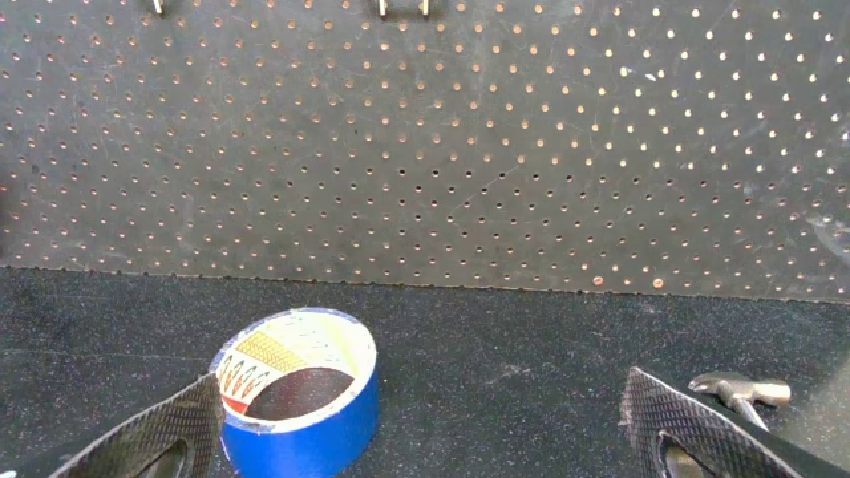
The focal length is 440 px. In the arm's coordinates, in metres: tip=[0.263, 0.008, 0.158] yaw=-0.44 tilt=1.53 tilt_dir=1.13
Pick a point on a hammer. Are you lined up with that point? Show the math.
Hammer: pixel (740, 391)
Where the gripper would land, going straight down: below the image
Gap right in the image ≈ 0.196 m
Gap up in the image ≈ 0.115 m
Image right, in the arm's axes = (cos(yaw), sin(yaw)) = (cos(-0.44), sin(-0.44)) = (0.905, -0.426)
Image up, in the arm's axes = (-sin(yaw), cos(yaw)) = (0.426, 0.905)
Move = gap right · image right + gap up · image up = 0.196 · (0.905, -0.426) + 0.115 · (0.426, 0.905) = (0.226, 0.021) m
Goal = tip + move = (0.263, 0.008) + (0.226, 0.021) = (0.489, 0.029) m
Distance to move = √(0.226² + 0.021²) = 0.227 m
Lined up (within 0.02 m)? 0.227 ≥ 0.02, so no
